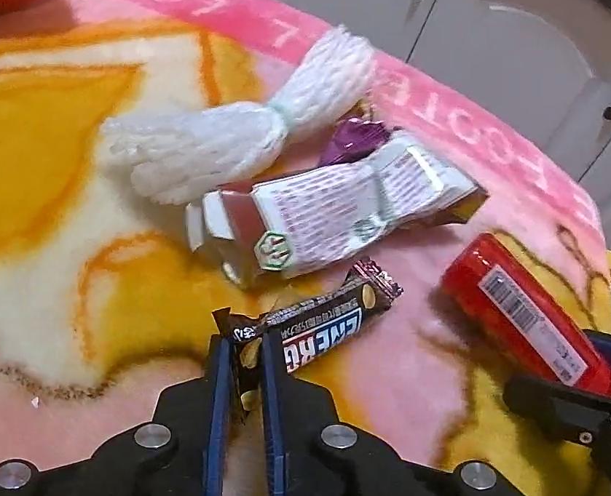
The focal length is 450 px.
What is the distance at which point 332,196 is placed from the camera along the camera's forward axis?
6.48 inches

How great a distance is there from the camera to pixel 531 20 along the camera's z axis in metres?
0.607

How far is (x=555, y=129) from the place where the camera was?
688mm

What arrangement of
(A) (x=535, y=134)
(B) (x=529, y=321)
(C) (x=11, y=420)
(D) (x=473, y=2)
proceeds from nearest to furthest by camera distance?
1. (C) (x=11, y=420)
2. (B) (x=529, y=321)
3. (D) (x=473, y=2)
4. (A) (x=535, y=134)

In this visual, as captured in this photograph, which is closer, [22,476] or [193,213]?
[22,476]

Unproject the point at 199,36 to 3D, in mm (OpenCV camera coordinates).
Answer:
(-67, -142, 269)

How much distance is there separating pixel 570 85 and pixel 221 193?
730mm

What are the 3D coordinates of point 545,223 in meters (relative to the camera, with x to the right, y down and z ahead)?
(0.155, -0.015, 0.258)

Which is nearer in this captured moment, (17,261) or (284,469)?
(284,469)

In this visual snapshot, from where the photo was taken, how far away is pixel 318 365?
14.8 centimetres

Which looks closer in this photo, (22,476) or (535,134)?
(22,476)

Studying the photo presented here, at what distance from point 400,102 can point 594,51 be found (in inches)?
21.67

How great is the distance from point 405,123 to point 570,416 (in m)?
0.199

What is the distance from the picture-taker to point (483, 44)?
2.230ft

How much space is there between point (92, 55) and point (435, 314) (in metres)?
0.227

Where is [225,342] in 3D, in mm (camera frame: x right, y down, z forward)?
(-21, 25, 117)

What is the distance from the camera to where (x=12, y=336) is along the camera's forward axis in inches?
4.56

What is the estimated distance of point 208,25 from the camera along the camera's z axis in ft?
0.932

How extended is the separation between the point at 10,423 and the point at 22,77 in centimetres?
18.3

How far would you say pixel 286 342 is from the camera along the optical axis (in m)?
0.130

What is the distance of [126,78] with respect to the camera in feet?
0.709

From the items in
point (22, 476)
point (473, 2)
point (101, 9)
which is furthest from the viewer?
point (473, 2)

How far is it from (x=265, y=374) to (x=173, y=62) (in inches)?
8.14
